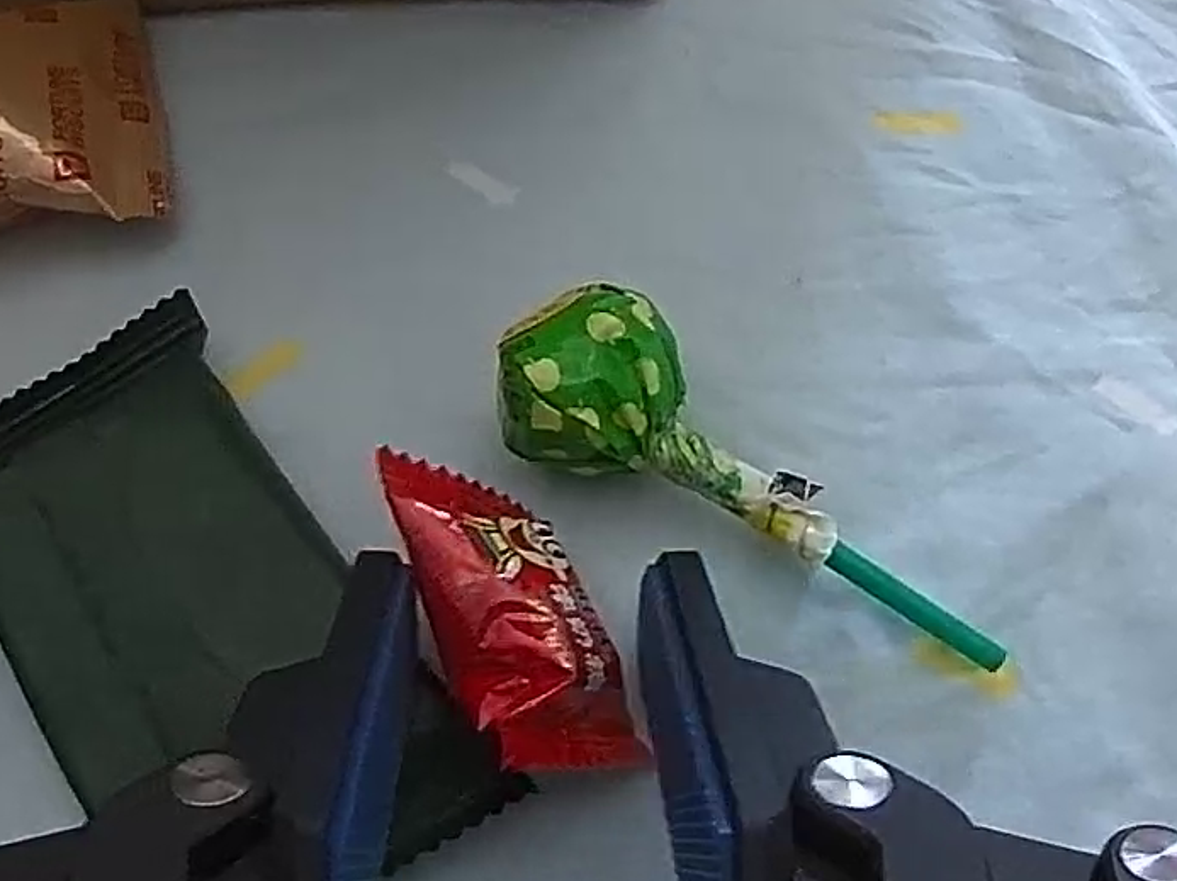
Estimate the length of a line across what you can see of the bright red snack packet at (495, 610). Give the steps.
True size ~ 1.7 cm
Endpoints: (433, 631), (578, 584)
Size in the image = sqrt((578 - 433)**2 + (631 - 584)**2) = 152 px
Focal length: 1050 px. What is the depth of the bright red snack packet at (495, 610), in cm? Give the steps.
Depth = focal length * true size / size in the image = 1050 * 1.7 / 152 = 11.7 cm
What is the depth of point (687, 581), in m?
0.108
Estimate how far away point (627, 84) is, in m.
0.185
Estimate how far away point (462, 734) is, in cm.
11.8
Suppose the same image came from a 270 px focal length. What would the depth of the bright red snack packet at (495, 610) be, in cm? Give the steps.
Depth = focal length * true size / size in the image = 270 * 1.7 / 152 = 3.0 cm
